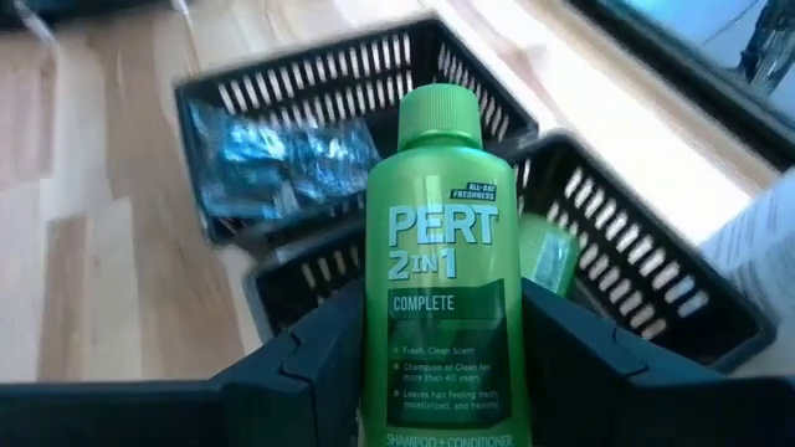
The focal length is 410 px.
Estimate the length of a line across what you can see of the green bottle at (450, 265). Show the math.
Physical size ≈ 3.5 cm
Edge pixels: (367, 265), (518, 265)
Size in pixels = 518 - 367 = 151 px
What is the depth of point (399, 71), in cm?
25.7
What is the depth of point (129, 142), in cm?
26.0
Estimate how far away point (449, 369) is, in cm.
8.2
